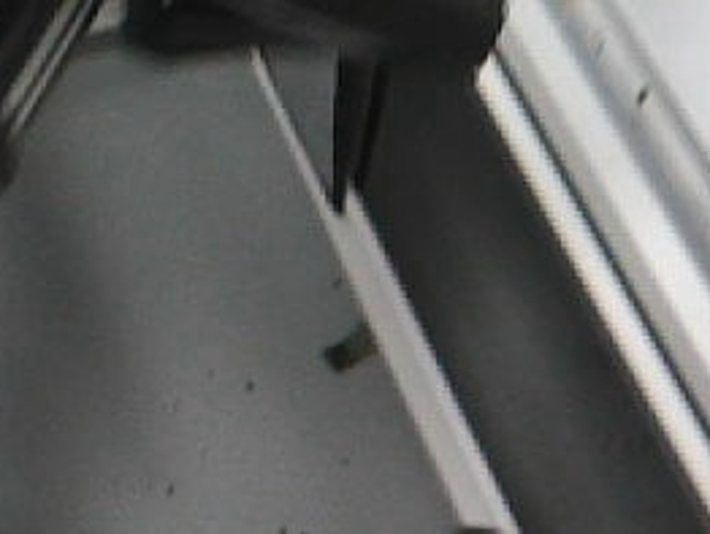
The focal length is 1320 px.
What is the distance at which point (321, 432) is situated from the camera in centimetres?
122.6

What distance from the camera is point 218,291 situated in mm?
1286

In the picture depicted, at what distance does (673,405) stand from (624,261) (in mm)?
53

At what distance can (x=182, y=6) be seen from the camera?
0.264m

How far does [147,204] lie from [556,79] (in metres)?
0.949

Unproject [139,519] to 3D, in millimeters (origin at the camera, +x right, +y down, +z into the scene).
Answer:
(-190, 223, 1182)

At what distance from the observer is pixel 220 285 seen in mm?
1289

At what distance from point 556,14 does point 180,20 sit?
183 mm

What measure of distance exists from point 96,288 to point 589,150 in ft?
3.072

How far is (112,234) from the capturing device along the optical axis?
51.61 inches

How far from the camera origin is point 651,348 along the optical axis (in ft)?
1.401

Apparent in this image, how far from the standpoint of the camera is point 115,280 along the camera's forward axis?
4.226ft

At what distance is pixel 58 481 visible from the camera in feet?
3.918

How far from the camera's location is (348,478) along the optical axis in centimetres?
120.7

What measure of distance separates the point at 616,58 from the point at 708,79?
0.043m

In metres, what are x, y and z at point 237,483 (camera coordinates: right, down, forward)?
(-0.106, 0.196, 1.201)

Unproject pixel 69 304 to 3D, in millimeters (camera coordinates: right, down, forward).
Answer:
(-272, 36, 1274)
